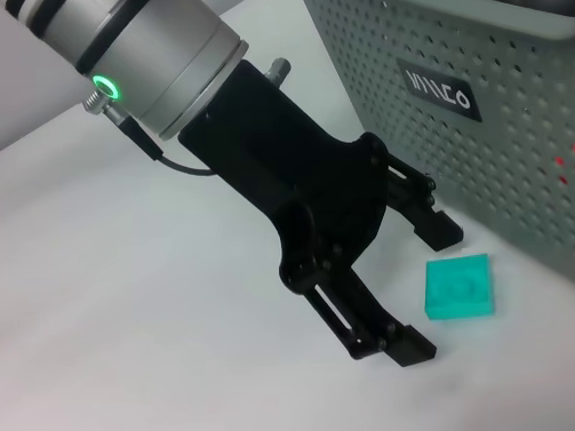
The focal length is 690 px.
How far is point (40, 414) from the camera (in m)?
0.412
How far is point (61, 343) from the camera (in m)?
0.454
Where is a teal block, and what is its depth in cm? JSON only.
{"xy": [458, 288], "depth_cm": 34.0}
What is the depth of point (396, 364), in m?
0.334
